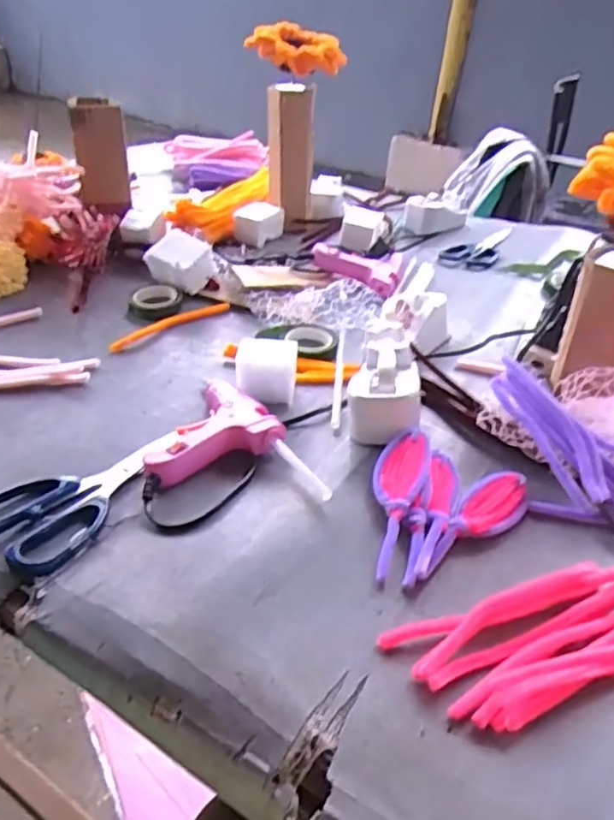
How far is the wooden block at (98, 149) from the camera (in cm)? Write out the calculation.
Edges: (93, 97), (109, 212)
Real size: about 14.1 cm
Size in pixels = sqrt((109 - 93)^2 + (212 - 97)^2) = 116 px
Focal length: about 630 px
Depth = focal length * real size / size in pixels = 630 * 14.1 / 116 = 76.6 cm
